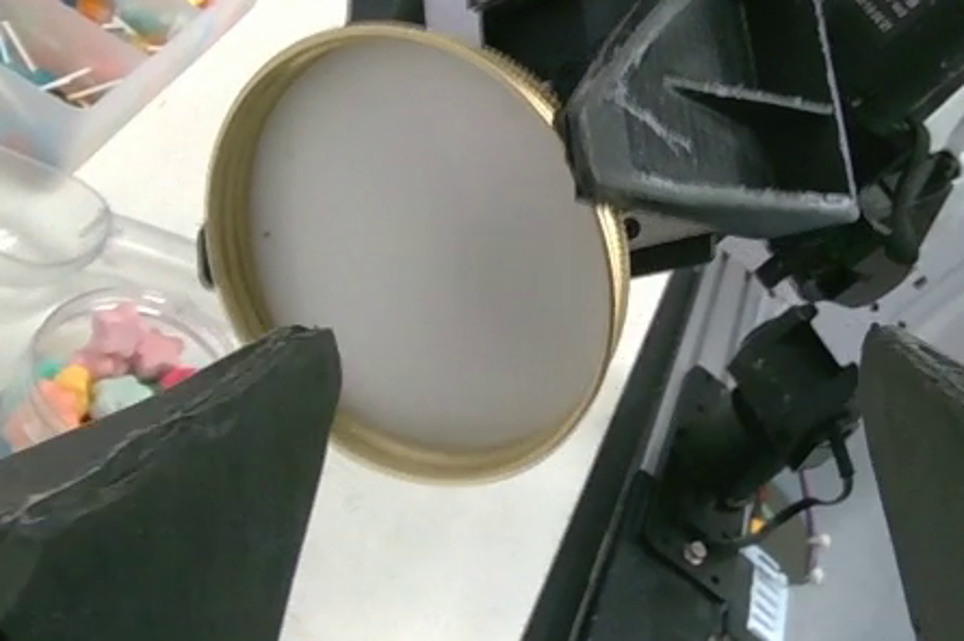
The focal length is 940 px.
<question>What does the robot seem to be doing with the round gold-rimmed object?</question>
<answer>handling a jar lid</answer>
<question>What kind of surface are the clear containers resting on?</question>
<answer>They are resting on a plain white tabletop.</answer>
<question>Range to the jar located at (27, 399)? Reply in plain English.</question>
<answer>Around 35.4 centimetres.</answer>
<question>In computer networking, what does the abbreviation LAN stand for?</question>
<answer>local area network</answer>
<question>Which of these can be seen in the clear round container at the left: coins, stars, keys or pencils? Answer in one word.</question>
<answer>Stars</answer>
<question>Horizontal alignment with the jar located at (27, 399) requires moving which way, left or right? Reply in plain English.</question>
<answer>I'm going with left.</answer>
